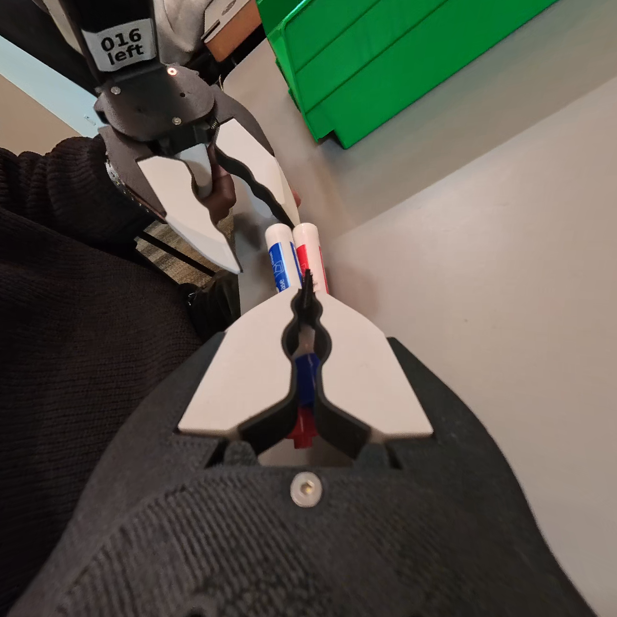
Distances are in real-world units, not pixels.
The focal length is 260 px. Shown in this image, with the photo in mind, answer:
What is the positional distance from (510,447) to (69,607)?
14.7 centimetres

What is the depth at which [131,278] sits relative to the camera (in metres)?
0.30

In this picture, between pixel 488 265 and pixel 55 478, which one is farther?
pixel 55 478

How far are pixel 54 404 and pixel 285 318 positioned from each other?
0.719ft

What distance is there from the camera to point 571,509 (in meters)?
0.10

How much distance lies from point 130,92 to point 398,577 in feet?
0.87

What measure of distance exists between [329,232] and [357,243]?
0.03 metres

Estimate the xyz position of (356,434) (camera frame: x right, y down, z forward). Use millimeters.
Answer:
(12, 32, 68)

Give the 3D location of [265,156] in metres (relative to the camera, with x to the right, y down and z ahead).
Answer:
(-0.031, -0.110, 0.190)

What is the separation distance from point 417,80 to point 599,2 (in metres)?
0.11

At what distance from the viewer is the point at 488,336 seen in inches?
5.35

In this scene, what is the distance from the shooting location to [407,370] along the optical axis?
0.271ft

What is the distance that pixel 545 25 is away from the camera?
18.4cm

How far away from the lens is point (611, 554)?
0.308 ft

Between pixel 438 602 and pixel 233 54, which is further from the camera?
pixel 233 54

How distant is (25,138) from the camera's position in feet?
8.24

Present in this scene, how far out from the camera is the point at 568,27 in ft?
0.57

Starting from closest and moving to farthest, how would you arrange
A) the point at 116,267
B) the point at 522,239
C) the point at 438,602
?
the point at 438,602
the point at 522,239
the point at 116,267

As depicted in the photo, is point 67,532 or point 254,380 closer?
point 67,532

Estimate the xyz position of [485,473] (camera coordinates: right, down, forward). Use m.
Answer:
(0.039, 0.036, 0.058)

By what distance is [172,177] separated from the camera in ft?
0.57

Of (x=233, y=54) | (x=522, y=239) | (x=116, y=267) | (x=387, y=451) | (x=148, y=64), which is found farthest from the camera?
(x=233, y=54)

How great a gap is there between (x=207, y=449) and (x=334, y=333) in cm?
5.5
